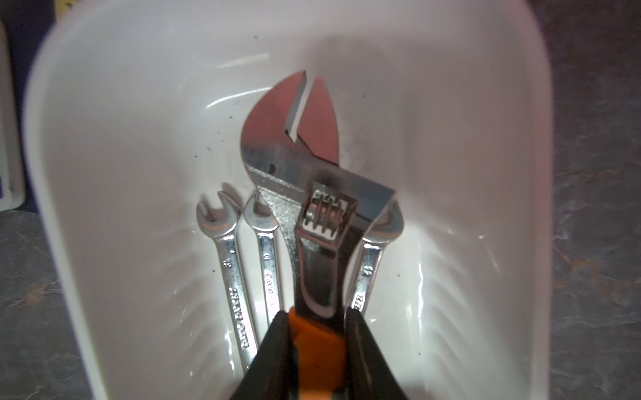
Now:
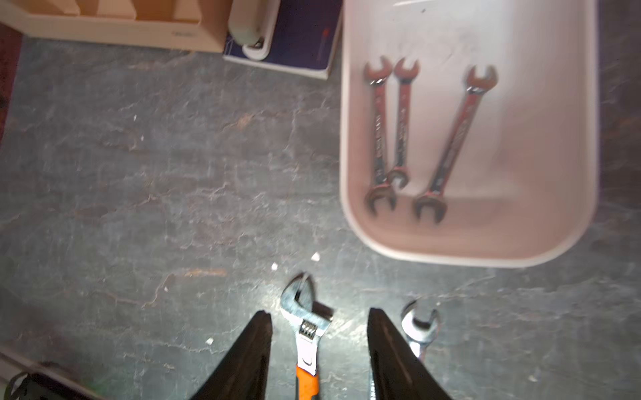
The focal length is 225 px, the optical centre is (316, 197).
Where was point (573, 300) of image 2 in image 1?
out of view
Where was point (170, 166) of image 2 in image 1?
out of view
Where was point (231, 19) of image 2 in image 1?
out of view
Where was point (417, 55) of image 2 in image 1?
hidden
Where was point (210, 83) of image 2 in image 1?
out of view
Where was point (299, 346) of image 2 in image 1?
out of view
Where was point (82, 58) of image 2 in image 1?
out of view
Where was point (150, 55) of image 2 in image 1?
out of view
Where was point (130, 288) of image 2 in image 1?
out of view
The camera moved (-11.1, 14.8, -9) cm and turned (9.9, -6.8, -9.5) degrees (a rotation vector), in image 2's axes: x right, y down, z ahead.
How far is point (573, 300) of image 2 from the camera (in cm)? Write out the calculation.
Same point in image 1: out of view, so can't triangulate
Estimated depth ≈ 19.9 cm
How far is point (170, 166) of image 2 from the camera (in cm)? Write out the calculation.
Same point in image 1: out of view, so can't triangulate
Estimated depth ≈ 28.4 cm
